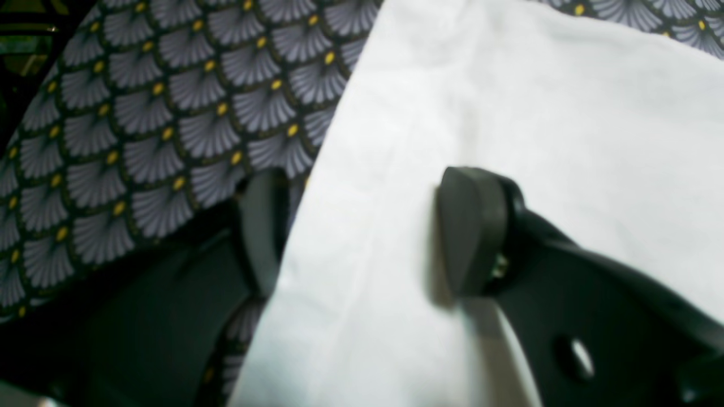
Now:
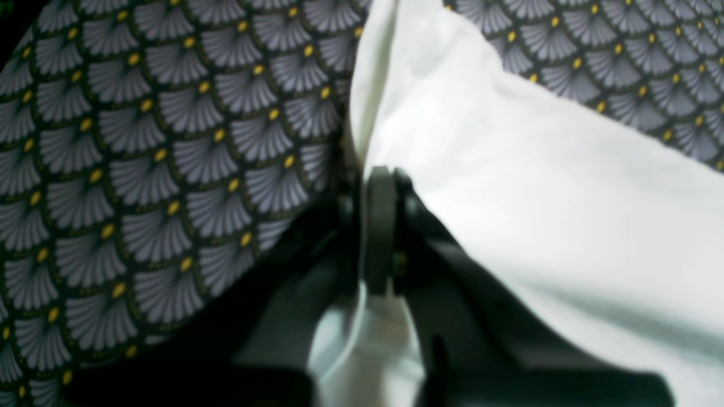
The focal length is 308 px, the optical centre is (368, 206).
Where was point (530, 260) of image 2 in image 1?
hidden
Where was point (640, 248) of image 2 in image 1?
out of view
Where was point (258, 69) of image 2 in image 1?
[277, 83]
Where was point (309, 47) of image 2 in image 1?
[330, 54]
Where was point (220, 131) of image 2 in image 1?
[238, 153]
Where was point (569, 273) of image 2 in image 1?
hidden
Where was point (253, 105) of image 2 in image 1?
[272, 122]
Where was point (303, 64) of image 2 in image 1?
[324, 73]
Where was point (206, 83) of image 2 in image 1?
[224, 104]
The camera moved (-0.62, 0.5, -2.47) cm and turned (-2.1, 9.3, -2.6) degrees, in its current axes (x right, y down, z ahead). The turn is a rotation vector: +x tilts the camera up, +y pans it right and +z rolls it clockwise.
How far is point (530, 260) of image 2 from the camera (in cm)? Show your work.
Match in image 1: hidden, so can't triangulate
Depth ≈ 13.9 cm
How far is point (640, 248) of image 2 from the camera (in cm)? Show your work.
Match in image 1: out of view, so can't triangulate
Depth ≈ 14.4 cm
